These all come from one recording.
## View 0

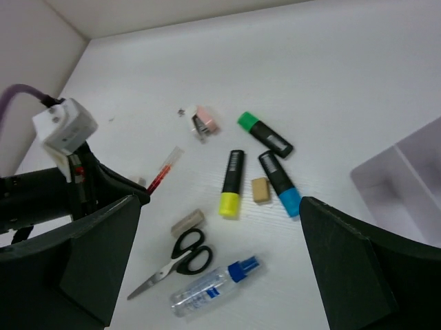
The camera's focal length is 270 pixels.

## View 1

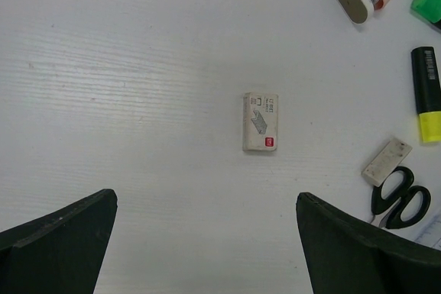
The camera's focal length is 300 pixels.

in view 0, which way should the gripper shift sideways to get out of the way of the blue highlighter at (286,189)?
left

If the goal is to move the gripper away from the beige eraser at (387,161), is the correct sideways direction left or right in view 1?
left

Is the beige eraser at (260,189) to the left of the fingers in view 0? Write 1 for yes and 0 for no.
0

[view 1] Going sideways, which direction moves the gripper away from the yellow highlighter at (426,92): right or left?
left

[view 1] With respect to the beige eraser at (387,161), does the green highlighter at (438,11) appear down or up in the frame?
up

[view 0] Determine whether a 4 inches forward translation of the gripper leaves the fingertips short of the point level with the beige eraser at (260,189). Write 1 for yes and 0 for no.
1

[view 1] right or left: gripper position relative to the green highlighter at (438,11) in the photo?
left

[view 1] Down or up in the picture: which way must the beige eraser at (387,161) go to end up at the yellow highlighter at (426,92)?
up

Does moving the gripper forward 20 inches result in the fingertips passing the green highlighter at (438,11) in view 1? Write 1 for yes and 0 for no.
1

